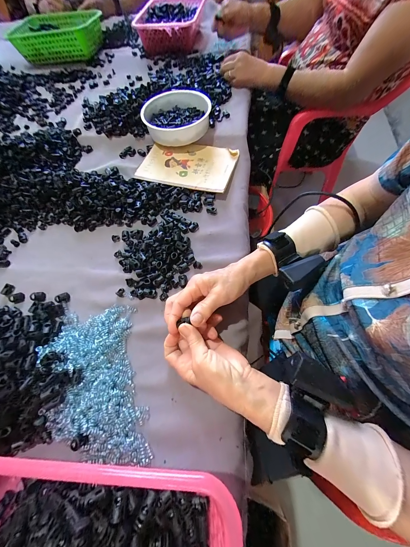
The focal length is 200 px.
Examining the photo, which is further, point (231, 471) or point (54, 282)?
point (54, 282)

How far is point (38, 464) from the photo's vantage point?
0.199 m

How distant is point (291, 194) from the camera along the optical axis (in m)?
1.119

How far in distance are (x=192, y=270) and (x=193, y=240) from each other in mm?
59

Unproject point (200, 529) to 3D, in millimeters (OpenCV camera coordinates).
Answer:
(-5, 265, 217)

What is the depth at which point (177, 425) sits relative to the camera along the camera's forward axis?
10.25 inches

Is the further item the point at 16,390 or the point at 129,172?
the point at 129,172

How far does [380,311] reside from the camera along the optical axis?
8.04 inches

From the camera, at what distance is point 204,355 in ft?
0.788

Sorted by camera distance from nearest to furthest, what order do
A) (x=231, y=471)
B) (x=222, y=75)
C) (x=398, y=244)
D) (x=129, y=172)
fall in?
1. (x=398, y=244)
2. (x=231, y=471)
3. (x=129, y=172)
4. (x=222, y=75)

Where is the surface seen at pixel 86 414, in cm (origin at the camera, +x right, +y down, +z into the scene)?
(-15.2, 18.1, 26.7)

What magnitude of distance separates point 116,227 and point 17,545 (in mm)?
417

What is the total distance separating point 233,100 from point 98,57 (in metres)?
0.551

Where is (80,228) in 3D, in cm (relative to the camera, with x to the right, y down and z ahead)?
(-25.2, -9.2, 41.1)

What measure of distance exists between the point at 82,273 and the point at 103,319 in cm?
10.6

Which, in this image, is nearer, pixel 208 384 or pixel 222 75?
pixel 208 384

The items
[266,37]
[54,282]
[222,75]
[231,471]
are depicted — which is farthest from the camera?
[266,37]

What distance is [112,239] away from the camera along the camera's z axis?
0.395 meters

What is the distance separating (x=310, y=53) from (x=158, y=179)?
62.2 cm

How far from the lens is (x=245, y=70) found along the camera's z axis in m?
0.558

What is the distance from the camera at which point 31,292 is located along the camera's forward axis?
14.03 inches

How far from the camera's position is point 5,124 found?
55.1 centimetres

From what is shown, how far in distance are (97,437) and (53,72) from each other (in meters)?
1.024
